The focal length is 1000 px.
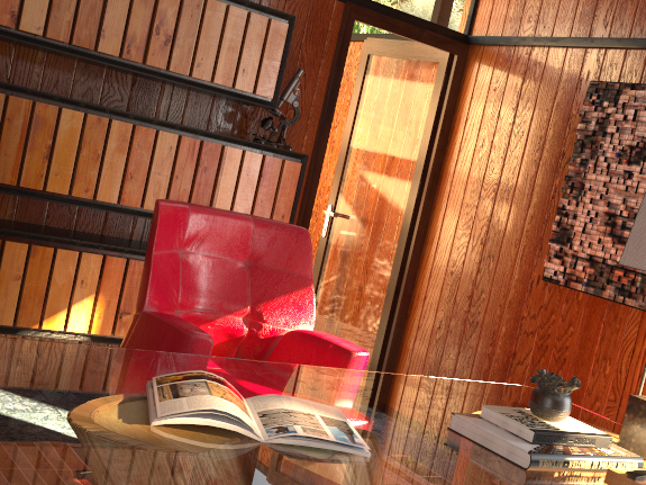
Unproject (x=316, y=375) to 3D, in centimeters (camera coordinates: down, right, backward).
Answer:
(34, -2, -259)

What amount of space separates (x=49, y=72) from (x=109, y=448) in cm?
265

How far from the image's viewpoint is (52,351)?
7.34 feet

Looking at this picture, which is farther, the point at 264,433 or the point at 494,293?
the point at 494,293

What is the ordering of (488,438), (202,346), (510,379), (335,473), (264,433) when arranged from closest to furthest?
(335,473), (264,433), (488,438), (202,346), (510,379)

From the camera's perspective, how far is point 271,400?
83.8 inches

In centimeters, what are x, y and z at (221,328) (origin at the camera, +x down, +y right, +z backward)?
(28, -33, -332)

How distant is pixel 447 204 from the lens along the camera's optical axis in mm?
4941

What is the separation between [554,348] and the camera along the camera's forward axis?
13.7ft

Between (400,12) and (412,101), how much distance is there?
55cm

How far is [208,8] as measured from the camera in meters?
3.95

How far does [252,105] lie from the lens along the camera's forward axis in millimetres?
4287

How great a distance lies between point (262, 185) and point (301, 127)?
52 centimetres

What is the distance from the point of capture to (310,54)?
15.0 ft

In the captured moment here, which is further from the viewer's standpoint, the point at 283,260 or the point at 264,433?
the point at 283,260

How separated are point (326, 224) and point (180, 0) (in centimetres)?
191

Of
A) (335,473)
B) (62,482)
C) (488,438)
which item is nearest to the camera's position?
(62,482)

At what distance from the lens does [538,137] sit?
4460 millimetres

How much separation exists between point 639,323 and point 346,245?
1.99 m

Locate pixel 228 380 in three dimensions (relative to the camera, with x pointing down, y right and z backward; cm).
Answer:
(32, -22, -232)

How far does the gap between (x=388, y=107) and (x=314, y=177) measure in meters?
0.86

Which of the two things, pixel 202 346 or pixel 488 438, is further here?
pixel 202 346

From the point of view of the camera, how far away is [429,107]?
507cm
